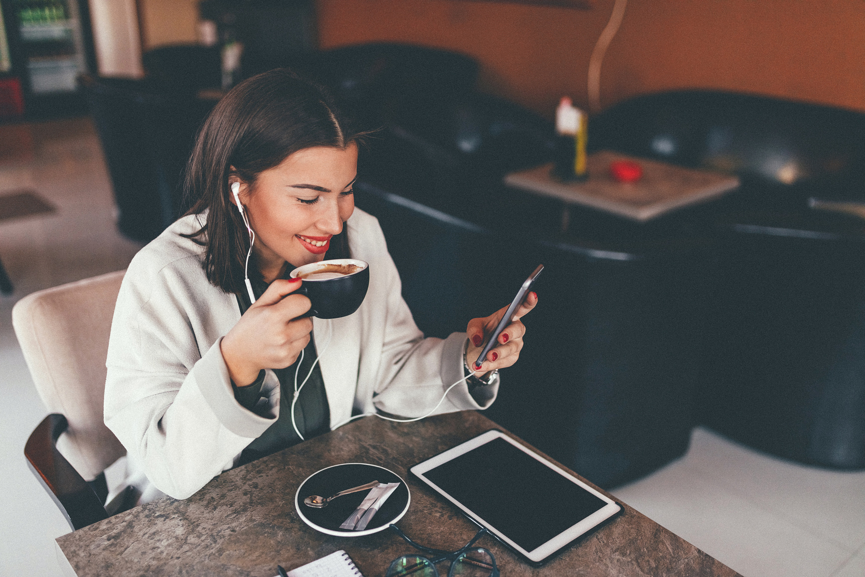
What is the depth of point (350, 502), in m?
0.879
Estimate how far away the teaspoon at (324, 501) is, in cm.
87.0
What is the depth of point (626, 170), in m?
2.615
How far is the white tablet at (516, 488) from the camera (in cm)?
90.8
